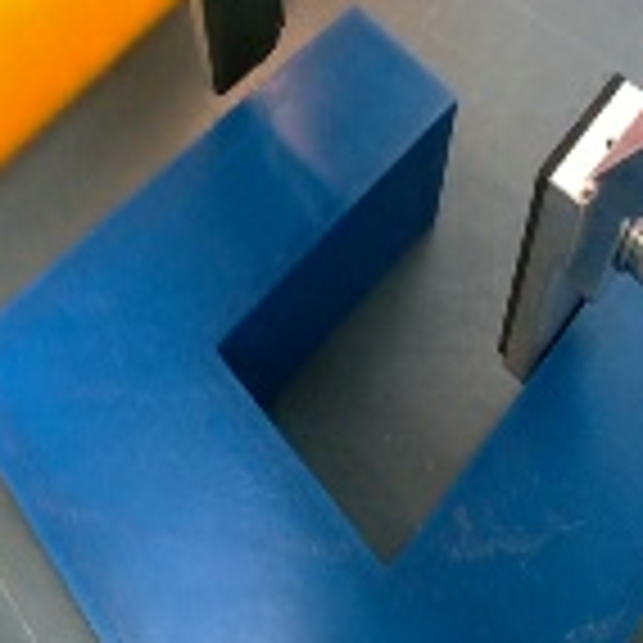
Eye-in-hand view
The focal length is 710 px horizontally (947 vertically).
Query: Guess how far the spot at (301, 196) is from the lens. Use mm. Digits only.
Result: 146
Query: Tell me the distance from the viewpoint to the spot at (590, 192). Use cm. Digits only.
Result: 11.0
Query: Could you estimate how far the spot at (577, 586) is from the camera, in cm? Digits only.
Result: 11.4
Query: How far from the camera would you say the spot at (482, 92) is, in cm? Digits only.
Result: 18.7
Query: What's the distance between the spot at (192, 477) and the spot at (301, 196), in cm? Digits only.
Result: 5.0
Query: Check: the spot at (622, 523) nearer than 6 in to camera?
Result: yes
